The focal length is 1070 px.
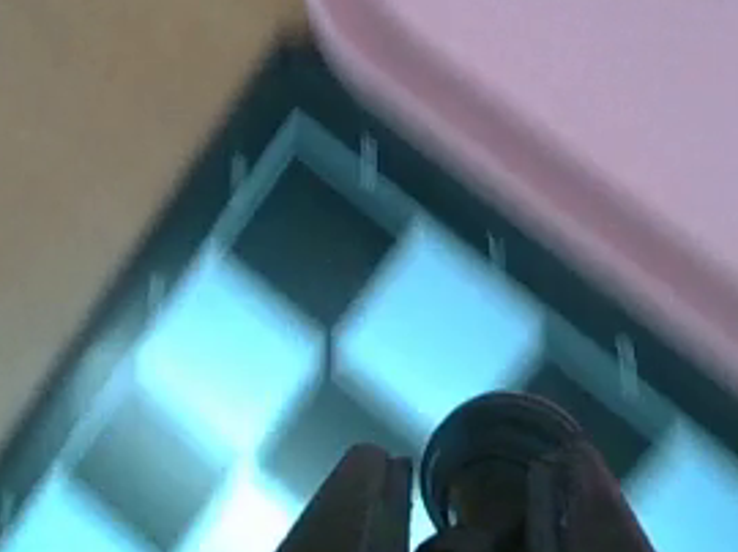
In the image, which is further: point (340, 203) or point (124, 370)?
point (124, 370)

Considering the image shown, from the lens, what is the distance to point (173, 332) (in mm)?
231

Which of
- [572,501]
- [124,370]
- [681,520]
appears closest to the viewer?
[572,501]

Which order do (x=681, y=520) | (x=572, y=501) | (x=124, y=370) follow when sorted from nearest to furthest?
(x=572, y=501), (x=681, y=520), (x=124, y=370)

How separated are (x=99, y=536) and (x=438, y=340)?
8.9cm

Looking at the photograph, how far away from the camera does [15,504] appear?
0.251m

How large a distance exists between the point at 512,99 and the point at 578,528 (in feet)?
0.483

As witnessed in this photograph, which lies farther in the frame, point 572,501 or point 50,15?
point 50,15

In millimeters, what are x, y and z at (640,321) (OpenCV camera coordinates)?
(51, 8, 201)

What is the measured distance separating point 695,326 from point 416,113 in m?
0.067

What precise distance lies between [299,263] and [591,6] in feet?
0.256

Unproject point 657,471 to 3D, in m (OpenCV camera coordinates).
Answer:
(0.055, 0.037, 0.205)

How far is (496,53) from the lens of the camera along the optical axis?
0.213 meters

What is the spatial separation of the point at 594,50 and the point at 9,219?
0.465 ft

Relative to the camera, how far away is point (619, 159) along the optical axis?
20.9 centimetres

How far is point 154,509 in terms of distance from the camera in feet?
0.787

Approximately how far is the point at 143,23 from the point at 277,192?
0.055 metres

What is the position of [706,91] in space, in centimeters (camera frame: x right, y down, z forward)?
(6.6, -3.6, 20.1)

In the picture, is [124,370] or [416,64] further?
[124,370]

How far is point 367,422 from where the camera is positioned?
8.70 inches

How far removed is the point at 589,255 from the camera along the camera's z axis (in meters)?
0.203

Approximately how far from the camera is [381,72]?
0.687 feet

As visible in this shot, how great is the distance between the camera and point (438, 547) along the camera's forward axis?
0.095 meters
